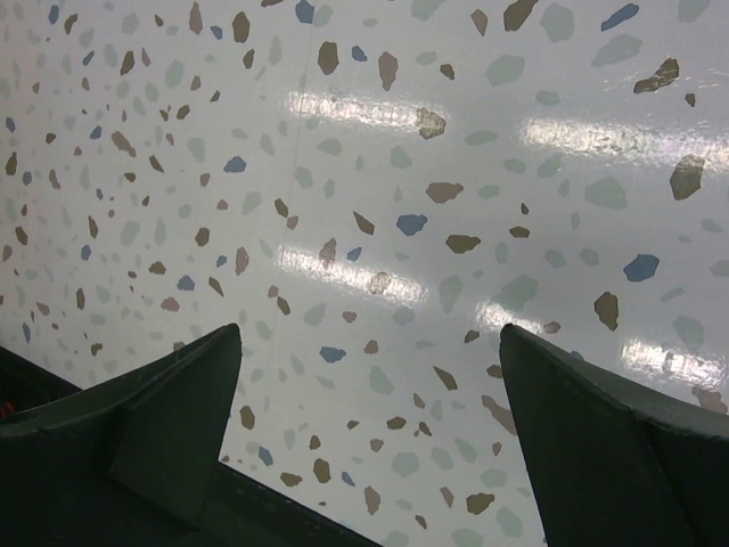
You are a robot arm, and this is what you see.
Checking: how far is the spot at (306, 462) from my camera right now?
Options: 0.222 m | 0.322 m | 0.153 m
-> 0.322 m
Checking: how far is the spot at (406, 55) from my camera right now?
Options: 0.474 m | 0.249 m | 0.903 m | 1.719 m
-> 0.249 m
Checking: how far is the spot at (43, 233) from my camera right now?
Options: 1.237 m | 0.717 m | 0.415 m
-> 0.415 m
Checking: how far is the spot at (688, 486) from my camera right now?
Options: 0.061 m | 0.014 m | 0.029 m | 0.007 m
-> 0.061 m
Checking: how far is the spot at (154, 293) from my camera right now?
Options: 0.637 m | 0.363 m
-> 0.363 m
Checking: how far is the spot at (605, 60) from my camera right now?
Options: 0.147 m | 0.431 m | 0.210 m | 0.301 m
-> 0.210 m
